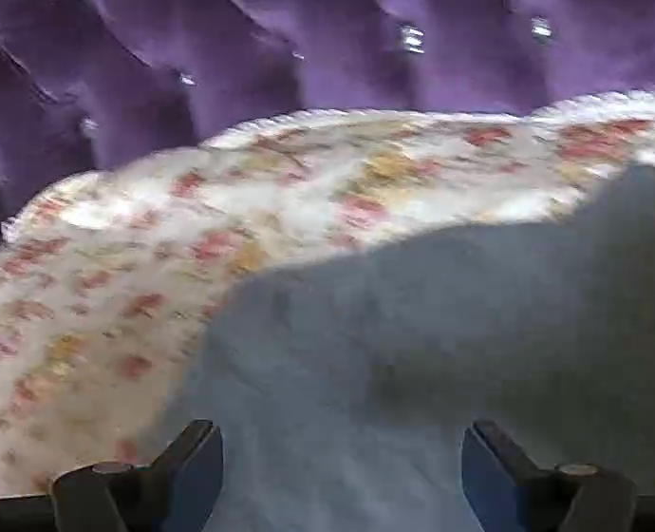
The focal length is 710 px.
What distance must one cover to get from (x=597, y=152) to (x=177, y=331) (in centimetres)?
23.9

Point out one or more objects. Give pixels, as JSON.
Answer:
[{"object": "garment", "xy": [457, 315]}]

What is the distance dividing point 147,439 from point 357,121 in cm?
25.2

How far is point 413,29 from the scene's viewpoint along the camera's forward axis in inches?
17.35

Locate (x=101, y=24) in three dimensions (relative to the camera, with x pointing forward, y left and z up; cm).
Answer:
(51.5, 17.8, 18.9)

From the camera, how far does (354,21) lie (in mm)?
455

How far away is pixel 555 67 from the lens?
0.401 meters

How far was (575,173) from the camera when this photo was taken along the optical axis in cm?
33.8

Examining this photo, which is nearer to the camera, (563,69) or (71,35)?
(563,69)

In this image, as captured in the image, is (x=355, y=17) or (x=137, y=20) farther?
(x=137, y=20)

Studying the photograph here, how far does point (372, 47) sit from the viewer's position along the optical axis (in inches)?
18.12

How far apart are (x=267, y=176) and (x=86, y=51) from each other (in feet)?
0.742

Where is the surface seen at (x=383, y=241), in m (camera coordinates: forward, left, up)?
(0.357, -0.028, 0.012)

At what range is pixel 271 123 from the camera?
506mm

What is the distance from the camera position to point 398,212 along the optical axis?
1.192 ft

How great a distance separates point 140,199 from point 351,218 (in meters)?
0.168

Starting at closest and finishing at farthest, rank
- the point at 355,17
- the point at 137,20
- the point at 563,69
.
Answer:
the point at 563,69, the point at 355,17, the point at 137,20

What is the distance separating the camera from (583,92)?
39.8cm
